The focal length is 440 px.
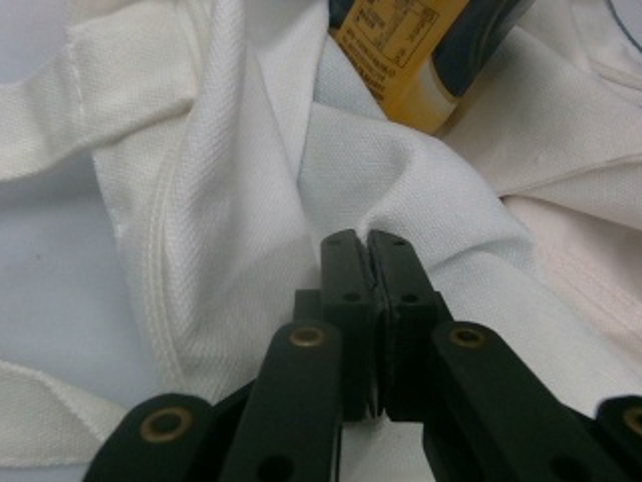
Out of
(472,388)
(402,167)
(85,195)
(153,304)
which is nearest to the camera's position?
(472,388)

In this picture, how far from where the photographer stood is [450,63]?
0.427 feet

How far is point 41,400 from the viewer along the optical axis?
0.350 feet

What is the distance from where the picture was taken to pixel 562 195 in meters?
0.14

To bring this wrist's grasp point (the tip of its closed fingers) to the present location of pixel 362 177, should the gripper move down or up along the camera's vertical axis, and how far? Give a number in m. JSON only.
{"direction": "up", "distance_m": 0.023}

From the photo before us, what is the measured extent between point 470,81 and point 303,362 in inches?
4.62

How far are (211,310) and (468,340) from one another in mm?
49

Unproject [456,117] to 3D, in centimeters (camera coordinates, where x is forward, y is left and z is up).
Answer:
(16.6, -5.1, 4.7)

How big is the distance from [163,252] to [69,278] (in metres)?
0.05

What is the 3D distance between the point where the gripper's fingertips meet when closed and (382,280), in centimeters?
2.9

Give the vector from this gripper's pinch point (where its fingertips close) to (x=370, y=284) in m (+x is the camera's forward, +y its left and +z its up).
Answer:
(-0.029, 0.000, -0.001)

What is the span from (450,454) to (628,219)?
0.11 meters

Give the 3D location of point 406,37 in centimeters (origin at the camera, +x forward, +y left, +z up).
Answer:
(12.5, -2.4, 5.8)

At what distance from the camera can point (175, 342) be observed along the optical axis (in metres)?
0.08

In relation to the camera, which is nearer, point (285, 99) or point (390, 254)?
point (390, 254)

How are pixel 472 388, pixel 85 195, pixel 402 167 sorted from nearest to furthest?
1. pixel 472 388
2. pixel 402 167
3. pixel 85 195

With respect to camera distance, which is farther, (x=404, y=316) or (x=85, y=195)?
(x=85, y=195)

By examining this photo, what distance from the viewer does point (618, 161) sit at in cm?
12.7

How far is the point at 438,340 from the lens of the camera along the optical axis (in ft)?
0.23

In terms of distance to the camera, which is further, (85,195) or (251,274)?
(85,195)

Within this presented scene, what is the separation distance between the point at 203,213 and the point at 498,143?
114mm

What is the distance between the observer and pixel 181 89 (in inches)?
4.17

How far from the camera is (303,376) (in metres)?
0.06

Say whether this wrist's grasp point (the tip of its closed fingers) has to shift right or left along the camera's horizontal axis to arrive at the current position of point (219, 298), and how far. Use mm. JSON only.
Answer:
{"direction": "left", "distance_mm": 30}

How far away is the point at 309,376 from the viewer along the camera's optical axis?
6.2 centimetres

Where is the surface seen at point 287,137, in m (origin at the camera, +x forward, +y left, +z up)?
(0.110, 0.008, 0.026)

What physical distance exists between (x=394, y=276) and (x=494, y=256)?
1.53 inches
